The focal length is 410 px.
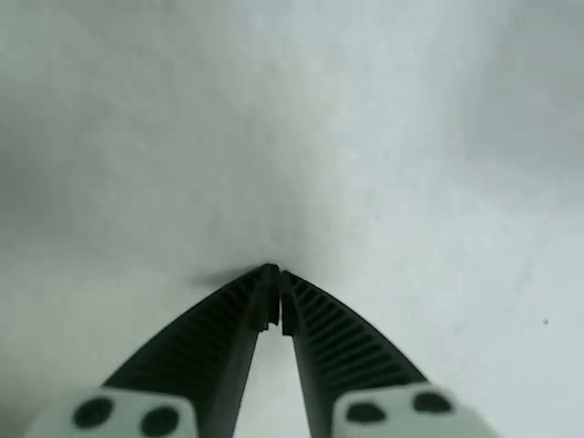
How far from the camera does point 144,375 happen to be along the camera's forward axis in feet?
0.28

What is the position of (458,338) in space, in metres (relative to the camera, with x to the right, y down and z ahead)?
(0.047, 0.035, 0.122)

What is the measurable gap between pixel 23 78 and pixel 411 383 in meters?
0.11

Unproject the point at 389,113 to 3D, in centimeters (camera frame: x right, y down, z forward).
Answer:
(2.1, -2.6, 10.0)

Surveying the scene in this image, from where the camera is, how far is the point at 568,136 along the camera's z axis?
101mm

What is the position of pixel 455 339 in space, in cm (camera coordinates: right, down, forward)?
(4.6, 3.6, 12.3)

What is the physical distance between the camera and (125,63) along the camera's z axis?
0.10 metres

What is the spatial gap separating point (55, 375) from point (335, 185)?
4.37 inches

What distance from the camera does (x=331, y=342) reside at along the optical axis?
95 mm

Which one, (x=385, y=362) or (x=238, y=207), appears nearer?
(x=385, y=362)

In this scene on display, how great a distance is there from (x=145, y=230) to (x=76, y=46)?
48 millimetres

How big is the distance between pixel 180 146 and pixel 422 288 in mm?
76

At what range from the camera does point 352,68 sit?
0.317 feet

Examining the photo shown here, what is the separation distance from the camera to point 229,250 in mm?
115

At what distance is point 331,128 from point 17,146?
8.0 cm

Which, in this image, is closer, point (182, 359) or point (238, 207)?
point (182, 359)

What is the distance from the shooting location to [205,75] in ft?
0.32

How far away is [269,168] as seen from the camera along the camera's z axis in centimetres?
10.6

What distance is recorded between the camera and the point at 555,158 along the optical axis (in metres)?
0.10

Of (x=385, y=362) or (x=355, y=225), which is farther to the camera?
(x=355, y=225)

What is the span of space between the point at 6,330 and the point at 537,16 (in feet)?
0.55
